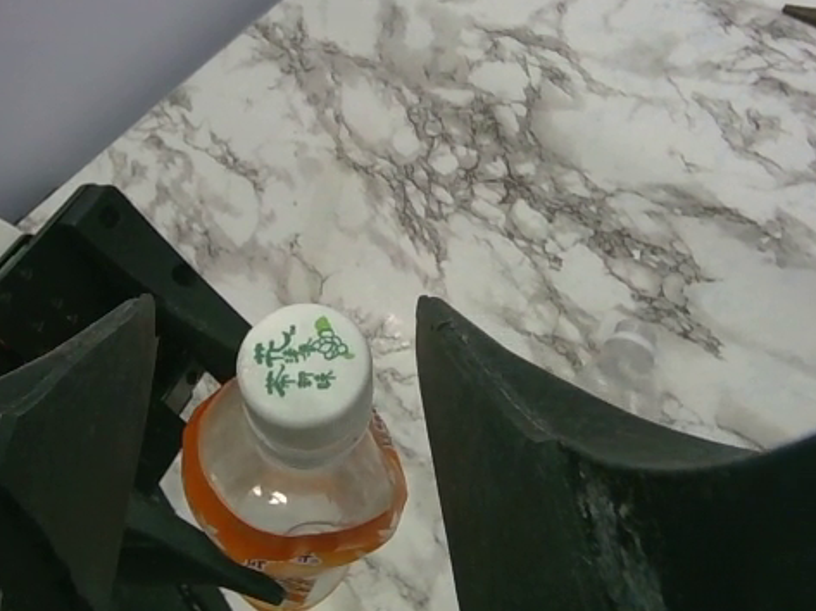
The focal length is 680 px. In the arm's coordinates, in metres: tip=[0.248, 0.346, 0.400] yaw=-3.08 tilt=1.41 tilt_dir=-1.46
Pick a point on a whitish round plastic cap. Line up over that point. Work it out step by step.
Whitish round plastic cap: at (306, 359)
Where the gripper would land: (283, 315)
Gap right in the picture ~ 0.005 m
Gap up in the picture ~ -0.011 m
Picture right, in the arm's axes = (cos(yaw), sin(yaw)) = (cos(-3.08), sin(-3.08)) = (-0.998, -0.062)
Picture up, in the arm's axes = (-sin(yaw), cos(yaw)) = (0.062, -0.998)
Move = gap right * picture right + gap up * picture up = 0.005 * (-0.998, -0.062) + (-0.011) * (0.062, -0.998) = (-0.006, 0.011) m
Goal = tip + move = (0.248, 0.346) + (-0.006, 0.011) = (0.242, 0.357) m
Length of the move = sqrt((-0.006)**2 + 0.011**2) = 0.013 m
Lined up before the move (within 0.02 m)? 0.013 < 0.02, so yes
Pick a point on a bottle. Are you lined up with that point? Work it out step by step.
Bottle: at (294, 480)
Where the gripper would land: (283, 315)
Gap right in the picture ~ -0.009 m
Gap up in the picture ~ -0.030 m
Picture right, in the arm's axes = (cos(yaw), sin(yaw)) = (cos(-3.08), sin(-3.08)) = (-0.998, -0.062)
Picture up, in the arm's axes = (-sin(yaw), cos(yaw)) = (0.062, -0.998)
Move = gap right * picture right + gap up * picture up = -0.009 * (-0.998, -0.062) + (-0.030) * (0.062, -0.998) = (0.007, 0.030) m
Goal = tip + move = (0.248, 0.346) + (0.007, 0.030) = (0.255, 0.376) m
Length of the move = sqrt(0.007**2 + 0.030**2) = 0.031 m
Lined up (within 0.02 m)? 0.031 >= 0.02, so no
